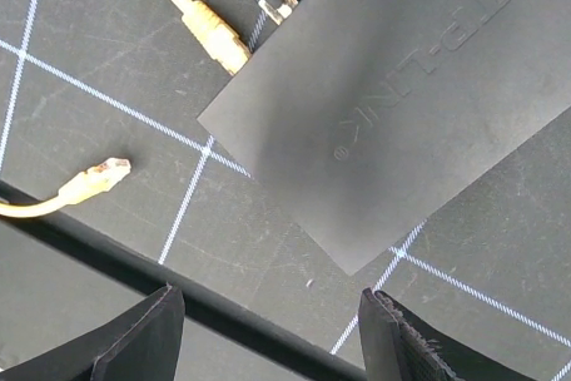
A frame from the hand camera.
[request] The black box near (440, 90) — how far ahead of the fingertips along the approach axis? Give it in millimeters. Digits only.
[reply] 83
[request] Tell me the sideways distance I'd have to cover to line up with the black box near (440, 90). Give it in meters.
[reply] right 0.064
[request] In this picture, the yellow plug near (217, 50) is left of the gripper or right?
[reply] left
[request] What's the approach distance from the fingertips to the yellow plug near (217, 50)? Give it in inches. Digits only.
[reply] 4.4
